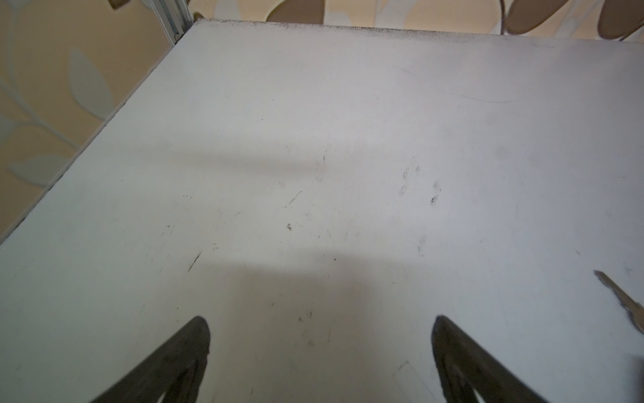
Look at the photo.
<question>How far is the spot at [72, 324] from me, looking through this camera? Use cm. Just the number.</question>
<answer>13.8</answer>
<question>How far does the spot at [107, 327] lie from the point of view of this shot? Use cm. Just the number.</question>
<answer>13.6</answer>
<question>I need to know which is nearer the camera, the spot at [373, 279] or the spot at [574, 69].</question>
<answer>spot at [373, 279]</answer>
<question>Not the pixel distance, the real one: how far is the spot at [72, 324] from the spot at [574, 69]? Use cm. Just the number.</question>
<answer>52.6</answer>
